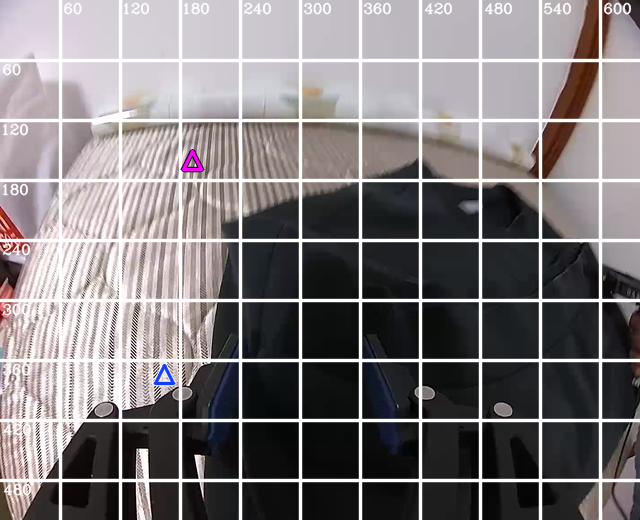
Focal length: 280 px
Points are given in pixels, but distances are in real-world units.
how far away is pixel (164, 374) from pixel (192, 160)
The distance is about 22.4 cm.
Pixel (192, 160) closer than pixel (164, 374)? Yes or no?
no
